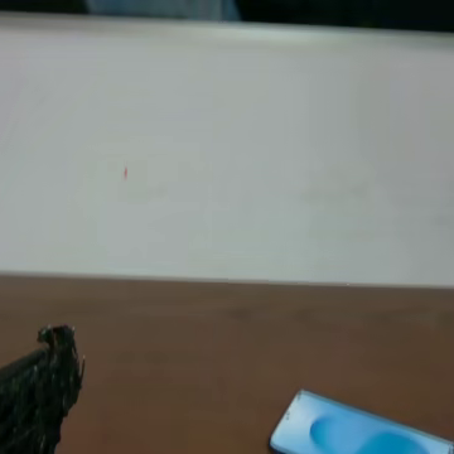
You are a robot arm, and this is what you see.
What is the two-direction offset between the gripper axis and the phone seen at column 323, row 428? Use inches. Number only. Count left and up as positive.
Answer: [-1.8, -9.6]
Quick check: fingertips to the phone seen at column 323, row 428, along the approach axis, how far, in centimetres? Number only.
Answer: 17.3
